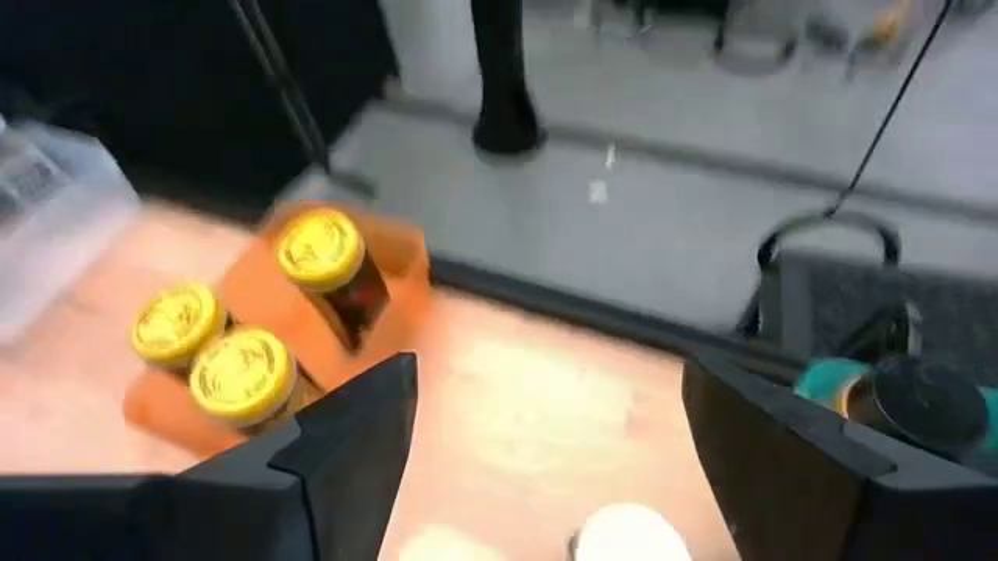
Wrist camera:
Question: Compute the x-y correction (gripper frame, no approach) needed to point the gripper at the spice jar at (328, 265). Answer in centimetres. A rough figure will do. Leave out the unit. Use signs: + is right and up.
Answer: (-11, -4)

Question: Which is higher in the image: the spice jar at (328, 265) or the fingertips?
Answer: the spice jar at (328, 265)

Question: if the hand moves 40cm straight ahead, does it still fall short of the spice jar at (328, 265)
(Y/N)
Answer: N

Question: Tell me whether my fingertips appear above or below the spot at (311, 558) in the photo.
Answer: above

